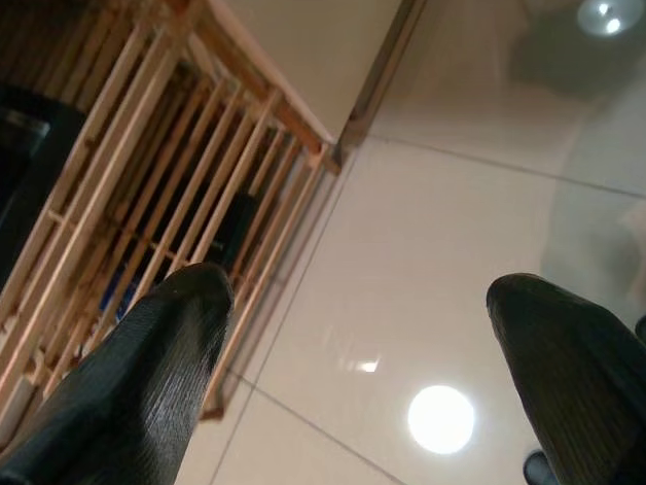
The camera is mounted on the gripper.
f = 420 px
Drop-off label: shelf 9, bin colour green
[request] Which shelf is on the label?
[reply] The label says shelf 9.
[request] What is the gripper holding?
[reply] The gripper isn't holding anything.
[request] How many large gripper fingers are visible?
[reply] Two fingers
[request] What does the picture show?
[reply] Two dark gripper fingers are above a shiny, pale tiled floor, beside a slatted wooden structure.
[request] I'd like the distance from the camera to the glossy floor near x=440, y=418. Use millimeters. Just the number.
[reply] 652
